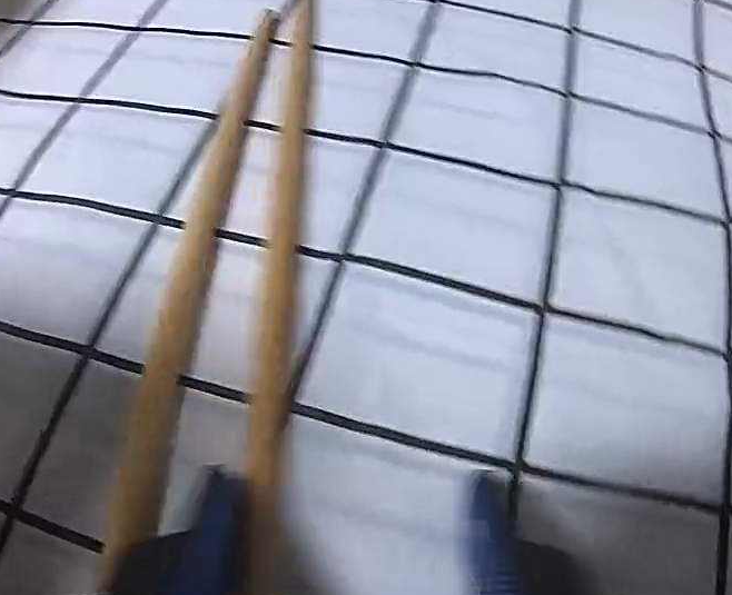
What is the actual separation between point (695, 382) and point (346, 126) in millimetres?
108

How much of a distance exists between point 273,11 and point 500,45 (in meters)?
0.074

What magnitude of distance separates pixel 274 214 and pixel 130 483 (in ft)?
0.228

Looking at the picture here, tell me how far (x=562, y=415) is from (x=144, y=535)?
0.085 m

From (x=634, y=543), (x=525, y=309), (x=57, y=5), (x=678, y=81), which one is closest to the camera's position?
(x=634, y=543)

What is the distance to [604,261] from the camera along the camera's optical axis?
6.13 inches

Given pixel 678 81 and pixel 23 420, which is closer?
pixel 23 420

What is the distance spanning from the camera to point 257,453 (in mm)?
127

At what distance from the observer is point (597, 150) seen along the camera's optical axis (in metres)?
0.176

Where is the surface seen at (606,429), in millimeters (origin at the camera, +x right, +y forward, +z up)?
(49, 132, -27)

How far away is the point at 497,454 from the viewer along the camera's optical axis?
129 mm

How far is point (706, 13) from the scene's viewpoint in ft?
0.704

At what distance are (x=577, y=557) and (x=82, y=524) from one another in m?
0.094

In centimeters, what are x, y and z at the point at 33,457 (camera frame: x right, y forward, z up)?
(-6.7, 12.5, -3.2)

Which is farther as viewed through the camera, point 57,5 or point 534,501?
point 57,5

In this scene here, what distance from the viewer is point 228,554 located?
9.3cm

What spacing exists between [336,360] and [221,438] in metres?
0.028

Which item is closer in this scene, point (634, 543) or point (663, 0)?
point (634, 543)

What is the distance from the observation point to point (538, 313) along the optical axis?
0.148 m

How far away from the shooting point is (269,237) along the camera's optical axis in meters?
0.155

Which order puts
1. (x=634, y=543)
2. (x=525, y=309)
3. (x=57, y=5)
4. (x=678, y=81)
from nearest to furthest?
(x=634, y=543), (x=525, y=309), (x=678, y=81), (x=57, y=5)

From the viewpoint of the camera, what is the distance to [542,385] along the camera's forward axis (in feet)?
0.452

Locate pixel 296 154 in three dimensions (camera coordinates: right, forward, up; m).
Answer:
(-0.017, 0.169, 0.036)
